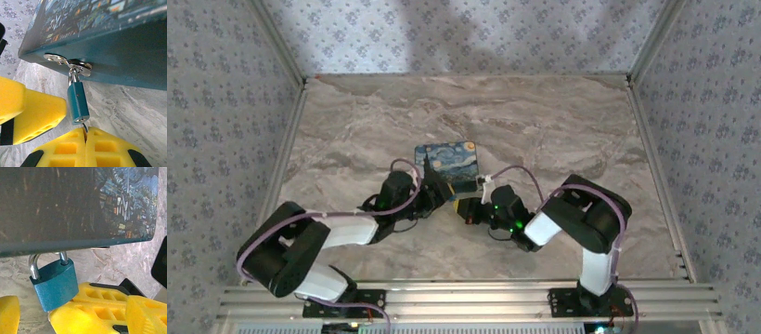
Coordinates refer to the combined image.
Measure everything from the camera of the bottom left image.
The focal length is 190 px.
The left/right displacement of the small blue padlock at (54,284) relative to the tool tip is one centimetre left.
